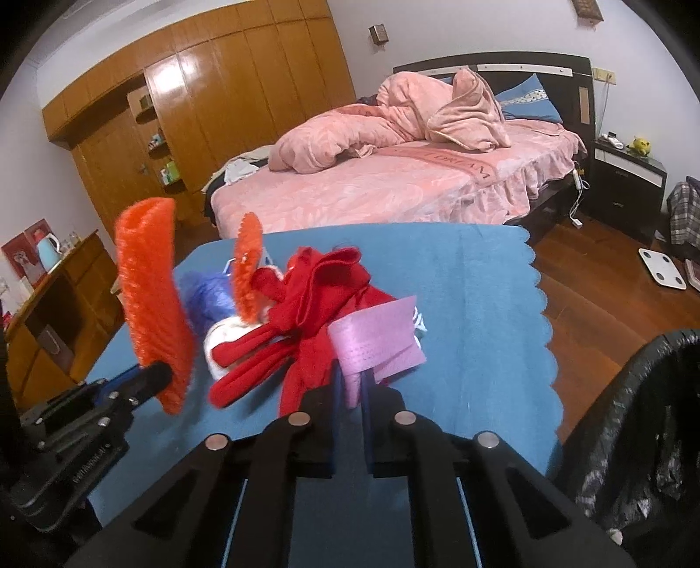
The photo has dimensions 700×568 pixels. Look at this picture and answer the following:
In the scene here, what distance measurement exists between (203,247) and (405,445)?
550 mm

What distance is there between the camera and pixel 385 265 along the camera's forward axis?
0.922ft

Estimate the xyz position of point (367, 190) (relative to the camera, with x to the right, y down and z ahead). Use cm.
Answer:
(4.2, -26.4, 62.1)

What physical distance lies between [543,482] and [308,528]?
0.438ft

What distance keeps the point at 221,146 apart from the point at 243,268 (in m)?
2.958

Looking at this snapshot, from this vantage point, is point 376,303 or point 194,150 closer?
point 376,303

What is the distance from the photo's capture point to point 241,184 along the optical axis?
3.715 feet

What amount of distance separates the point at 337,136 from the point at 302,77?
8.368 ft

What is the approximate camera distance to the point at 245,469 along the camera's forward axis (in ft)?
0.209

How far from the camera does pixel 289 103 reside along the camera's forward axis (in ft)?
7.960

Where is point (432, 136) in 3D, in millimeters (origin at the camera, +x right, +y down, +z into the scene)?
(312, -611, 846)

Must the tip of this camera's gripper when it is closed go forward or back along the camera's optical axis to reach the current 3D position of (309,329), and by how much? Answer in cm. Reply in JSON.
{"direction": "forward", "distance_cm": 5.0}

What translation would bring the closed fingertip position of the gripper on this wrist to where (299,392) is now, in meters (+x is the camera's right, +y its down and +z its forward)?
(-0.034, 0.024, 0.035)

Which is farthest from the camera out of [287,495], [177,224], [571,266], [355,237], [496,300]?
[177,224]

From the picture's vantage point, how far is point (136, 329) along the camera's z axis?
0.416ft

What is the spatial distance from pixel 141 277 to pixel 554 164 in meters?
1.382

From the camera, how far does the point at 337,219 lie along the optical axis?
1.778ft

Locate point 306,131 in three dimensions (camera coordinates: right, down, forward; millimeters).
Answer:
(-157, -606, 829)

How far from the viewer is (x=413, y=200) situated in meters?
0.572

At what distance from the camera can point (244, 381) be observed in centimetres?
14.7

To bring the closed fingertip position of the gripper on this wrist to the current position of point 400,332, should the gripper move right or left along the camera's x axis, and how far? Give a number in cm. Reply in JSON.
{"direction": "right", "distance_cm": 2.3}

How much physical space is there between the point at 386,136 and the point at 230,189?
2.524 ft

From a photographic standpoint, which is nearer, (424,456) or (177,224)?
(424,456)

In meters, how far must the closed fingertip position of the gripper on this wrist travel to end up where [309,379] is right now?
0.046

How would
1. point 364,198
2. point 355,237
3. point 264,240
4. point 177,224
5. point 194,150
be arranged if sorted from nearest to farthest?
point 355,237 < point 264,240 < point 364,198 < point 194,150 < point 177,224

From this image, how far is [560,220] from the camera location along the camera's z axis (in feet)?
3.477

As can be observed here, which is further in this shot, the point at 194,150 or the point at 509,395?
the point at 194,150
